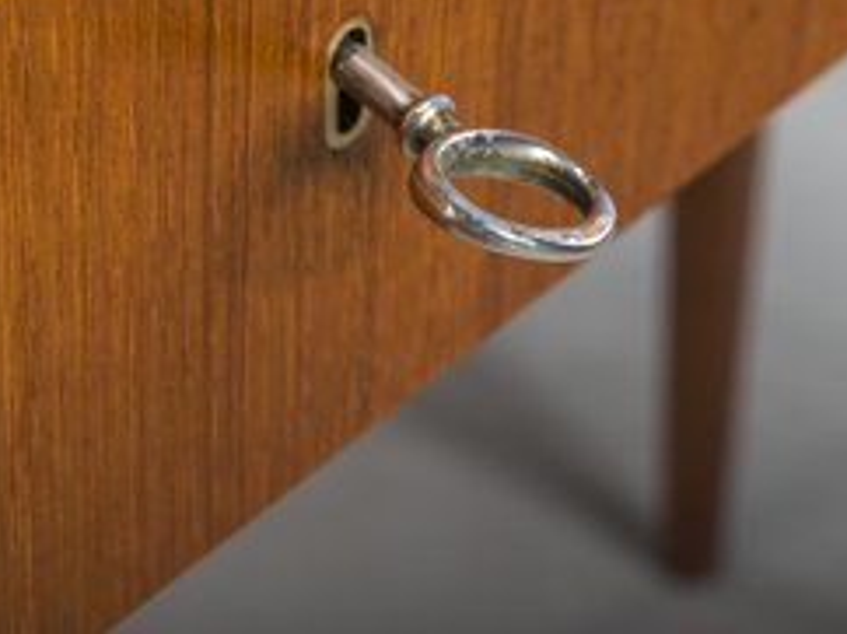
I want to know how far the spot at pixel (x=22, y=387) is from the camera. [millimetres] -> Depth: 624 mm.
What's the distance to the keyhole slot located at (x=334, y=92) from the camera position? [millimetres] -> I'd say 650 mm.
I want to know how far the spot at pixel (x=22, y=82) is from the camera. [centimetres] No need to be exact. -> The spot at pixel (x=22, y=82) sits about 59 cm away.
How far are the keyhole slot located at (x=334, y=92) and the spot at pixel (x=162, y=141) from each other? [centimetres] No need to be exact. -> roughly 4 cm
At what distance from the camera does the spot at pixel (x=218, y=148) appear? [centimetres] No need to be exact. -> 63 cm or so.
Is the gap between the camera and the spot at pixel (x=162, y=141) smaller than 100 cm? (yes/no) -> Yes
